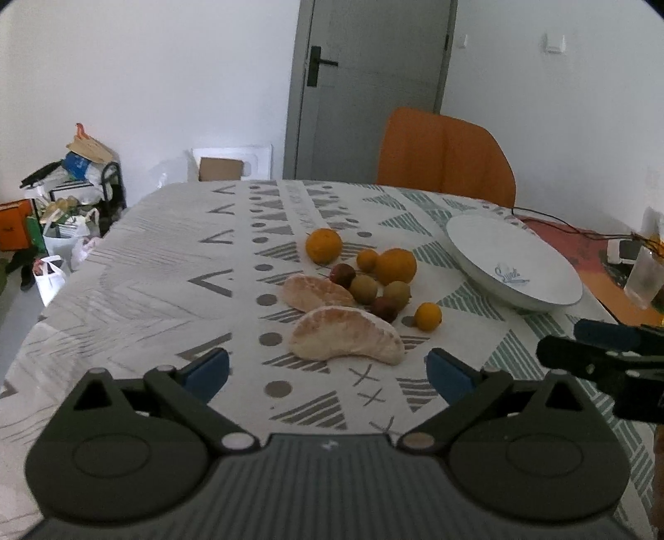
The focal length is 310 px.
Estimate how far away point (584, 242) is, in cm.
54.8
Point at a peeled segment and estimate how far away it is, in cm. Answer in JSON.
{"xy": [328, 332], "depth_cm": 22.3}
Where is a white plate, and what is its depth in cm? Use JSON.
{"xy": [510, 261], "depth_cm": 37.3}
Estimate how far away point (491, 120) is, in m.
1.147
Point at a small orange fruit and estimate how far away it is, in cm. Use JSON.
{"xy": [323, 244], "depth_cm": 31.0}
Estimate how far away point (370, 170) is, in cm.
170.9
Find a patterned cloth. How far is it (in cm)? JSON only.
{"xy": [187, 276], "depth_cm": 27.4}
